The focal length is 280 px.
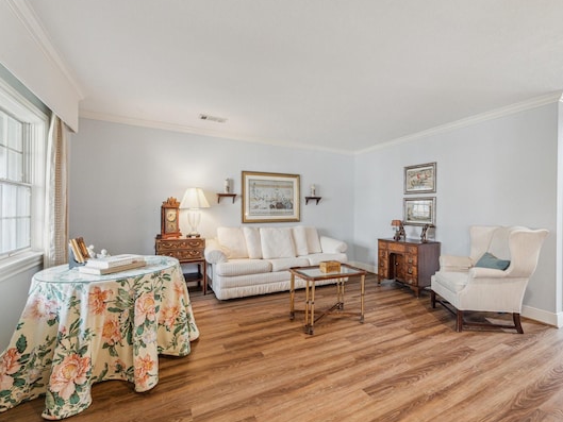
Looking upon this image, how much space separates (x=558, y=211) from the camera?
2793mm

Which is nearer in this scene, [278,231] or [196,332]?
[196,332]

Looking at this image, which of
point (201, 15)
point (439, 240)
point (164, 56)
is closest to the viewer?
point (201, 15)

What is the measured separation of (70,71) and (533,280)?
524 centimetres

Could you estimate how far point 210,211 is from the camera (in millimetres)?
4639

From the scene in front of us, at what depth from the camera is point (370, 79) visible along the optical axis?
264cm

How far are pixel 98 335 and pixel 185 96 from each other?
2475 mm

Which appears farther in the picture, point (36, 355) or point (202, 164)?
point (202, 164)

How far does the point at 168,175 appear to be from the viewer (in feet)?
14.2

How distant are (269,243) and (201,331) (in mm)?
1899

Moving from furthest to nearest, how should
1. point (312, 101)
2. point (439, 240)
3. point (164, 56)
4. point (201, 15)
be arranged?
1. point (439, 240)
2. point (312, 101)
3. point (164, 56)
4. point (201, 15)

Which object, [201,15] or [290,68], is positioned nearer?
[201,15]

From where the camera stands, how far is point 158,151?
426 centimetres

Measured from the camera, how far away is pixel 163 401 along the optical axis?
6.05 ft

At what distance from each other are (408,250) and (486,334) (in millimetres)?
1481

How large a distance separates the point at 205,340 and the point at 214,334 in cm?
14

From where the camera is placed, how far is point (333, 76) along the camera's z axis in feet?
8.56

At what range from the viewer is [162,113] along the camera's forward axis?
12.5ft

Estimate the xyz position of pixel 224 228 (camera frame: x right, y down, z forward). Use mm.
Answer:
(-913, 274, 4561)

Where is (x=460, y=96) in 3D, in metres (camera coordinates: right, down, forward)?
(1.98, -1.27, 2.96)

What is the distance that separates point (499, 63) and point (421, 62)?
664mm

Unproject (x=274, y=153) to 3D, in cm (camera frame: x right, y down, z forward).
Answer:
(-12, -105, 510)

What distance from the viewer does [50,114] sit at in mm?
2972
